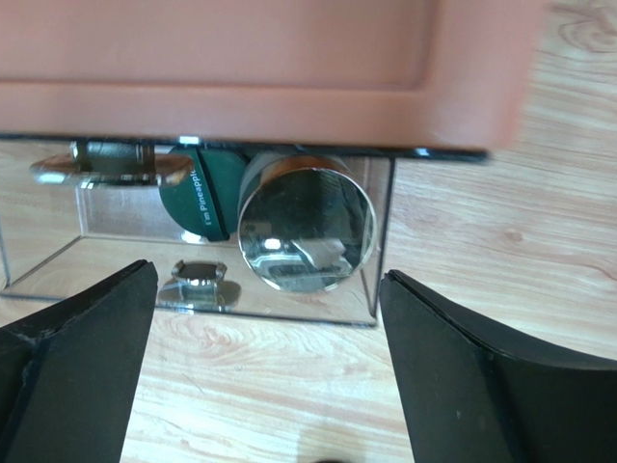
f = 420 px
1. Tell me which of the spot at pixel (x=76, y=91) and the spot at pixel (x=218, y=230) sits nearer to the lens.
The spot at pixel (x=76, y=91)
2. Tell me which of the spot at pixel (x=184, y=74) and the spot at pixel (x=496, y=183) sits nearer to the lens.
The spot at pixel (x=184, y=74)
3. Distance of the spot at pixel (x=602, y=63) from camera < 42cm? Write 1 for yes and 0 for no.
1
4. I want to know how far the spot at pixel (x=579, y=78) is from the camera.
20.1cm
5. What distance is the spot at pixel (x=420, y=210) from the camera at?
22.3cm
6. Determine the distance from the spot at pixel (x=184, y=74) to the spot at pixel (x=420, y=210).
17.7cm
